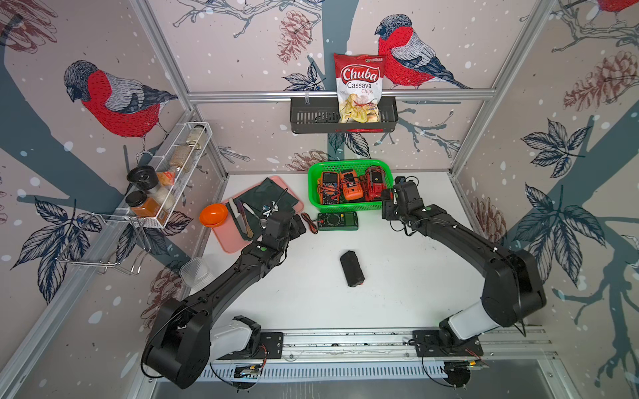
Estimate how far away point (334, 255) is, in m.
0.951
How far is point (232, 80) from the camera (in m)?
0.923
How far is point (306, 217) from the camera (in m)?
1.035
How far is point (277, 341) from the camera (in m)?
0.751
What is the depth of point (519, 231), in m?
0.869
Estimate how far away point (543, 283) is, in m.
0.775
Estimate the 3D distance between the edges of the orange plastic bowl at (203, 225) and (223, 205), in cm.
10.9
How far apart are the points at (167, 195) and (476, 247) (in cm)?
78.9
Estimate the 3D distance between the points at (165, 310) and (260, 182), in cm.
81.2
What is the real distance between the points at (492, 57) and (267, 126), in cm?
90.8
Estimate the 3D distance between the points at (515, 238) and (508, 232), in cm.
3.7
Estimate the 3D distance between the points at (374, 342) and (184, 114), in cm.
107.2
